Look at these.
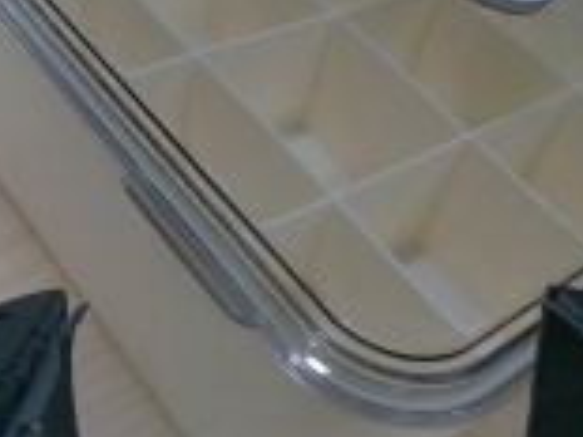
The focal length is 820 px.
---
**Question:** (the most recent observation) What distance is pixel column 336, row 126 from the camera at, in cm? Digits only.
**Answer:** 29.3

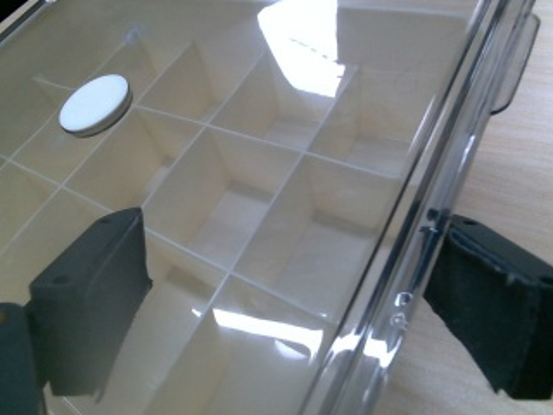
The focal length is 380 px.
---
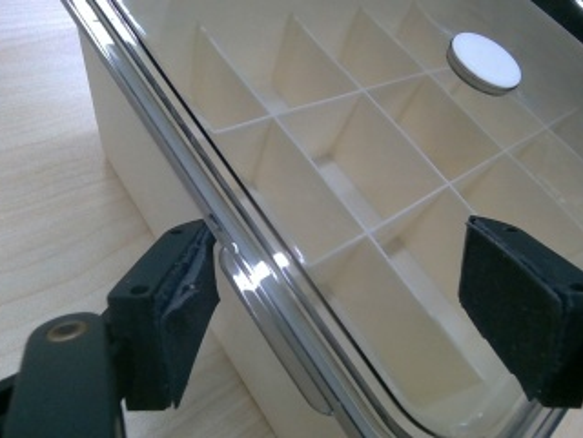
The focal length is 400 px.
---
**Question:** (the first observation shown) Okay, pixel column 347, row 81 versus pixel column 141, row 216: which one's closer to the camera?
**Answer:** pixel column 141, row 216

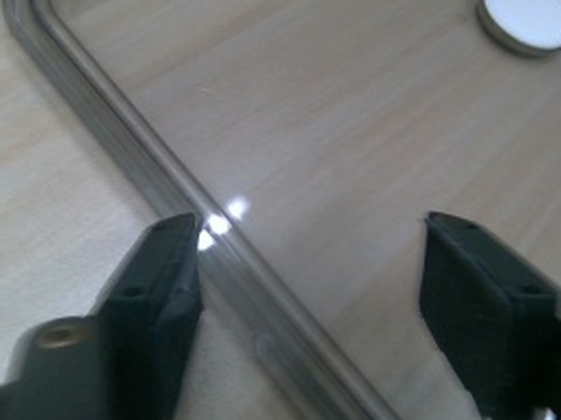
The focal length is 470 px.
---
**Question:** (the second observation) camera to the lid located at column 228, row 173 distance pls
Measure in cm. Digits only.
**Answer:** 21.8

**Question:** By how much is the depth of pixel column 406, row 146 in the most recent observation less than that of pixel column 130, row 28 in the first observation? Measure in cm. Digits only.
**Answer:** 11.5

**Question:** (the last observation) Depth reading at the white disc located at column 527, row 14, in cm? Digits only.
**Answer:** 17.7

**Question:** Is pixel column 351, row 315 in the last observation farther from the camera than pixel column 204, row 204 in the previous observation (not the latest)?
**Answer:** yes

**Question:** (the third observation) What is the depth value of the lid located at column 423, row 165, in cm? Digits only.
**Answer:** 18.4

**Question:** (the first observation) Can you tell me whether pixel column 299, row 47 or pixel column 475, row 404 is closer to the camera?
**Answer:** pixel column 475, row 404

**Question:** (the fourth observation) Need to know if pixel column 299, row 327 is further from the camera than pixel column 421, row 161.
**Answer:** no

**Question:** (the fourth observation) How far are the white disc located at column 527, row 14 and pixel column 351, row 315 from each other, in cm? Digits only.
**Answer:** 13.5

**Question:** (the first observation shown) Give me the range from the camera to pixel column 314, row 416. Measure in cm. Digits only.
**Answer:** 15.6

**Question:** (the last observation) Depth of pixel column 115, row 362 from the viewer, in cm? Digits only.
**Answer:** 6.5

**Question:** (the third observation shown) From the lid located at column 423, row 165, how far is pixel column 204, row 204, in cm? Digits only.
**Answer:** 13.1

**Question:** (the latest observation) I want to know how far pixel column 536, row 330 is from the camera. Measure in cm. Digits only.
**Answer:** 6.8

